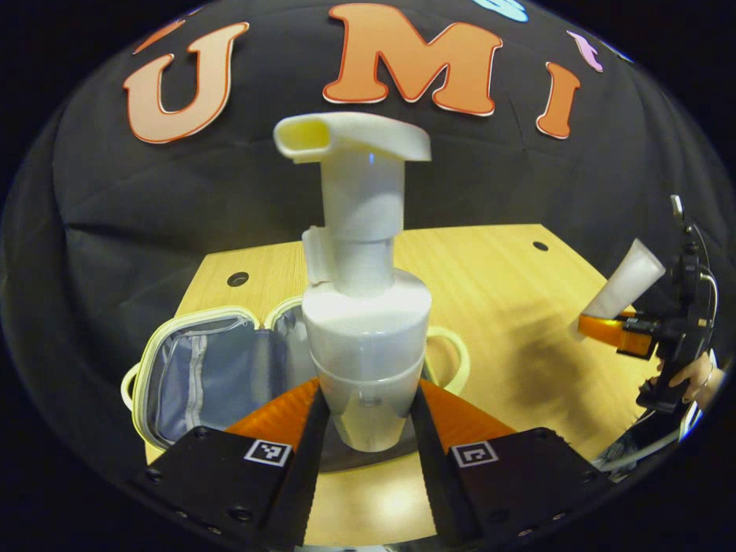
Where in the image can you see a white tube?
[629,277]

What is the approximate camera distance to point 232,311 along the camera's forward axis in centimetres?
41.4

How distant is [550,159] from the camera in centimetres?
54.0

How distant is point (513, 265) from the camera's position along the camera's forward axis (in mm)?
599

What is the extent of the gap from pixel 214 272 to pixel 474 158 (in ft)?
2.503

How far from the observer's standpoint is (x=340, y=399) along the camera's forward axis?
10.3 cm

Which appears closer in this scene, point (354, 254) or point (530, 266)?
point (354, 254)

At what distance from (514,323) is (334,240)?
48.9cm

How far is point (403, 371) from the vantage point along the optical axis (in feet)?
0.302

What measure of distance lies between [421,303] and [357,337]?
0.087ft

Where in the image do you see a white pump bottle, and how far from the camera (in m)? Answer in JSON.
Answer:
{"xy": [363, 321], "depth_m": 0.081}

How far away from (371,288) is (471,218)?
71.6 centimetres

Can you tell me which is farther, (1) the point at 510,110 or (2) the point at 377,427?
(1) the point at 510,110

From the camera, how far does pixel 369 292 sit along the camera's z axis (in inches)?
3.38

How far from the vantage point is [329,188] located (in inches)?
2.84

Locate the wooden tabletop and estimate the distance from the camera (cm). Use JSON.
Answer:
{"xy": [497, 274], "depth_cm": 57.1}

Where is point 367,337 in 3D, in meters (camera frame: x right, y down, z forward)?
(0.000, 0.022, 0.078)

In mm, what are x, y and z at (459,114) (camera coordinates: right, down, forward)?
(203, -410, 424)

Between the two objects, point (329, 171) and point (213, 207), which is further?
point (213, 207)

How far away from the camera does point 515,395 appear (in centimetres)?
31.3

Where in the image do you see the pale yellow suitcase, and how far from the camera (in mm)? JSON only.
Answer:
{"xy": [183, 384], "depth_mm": 293}
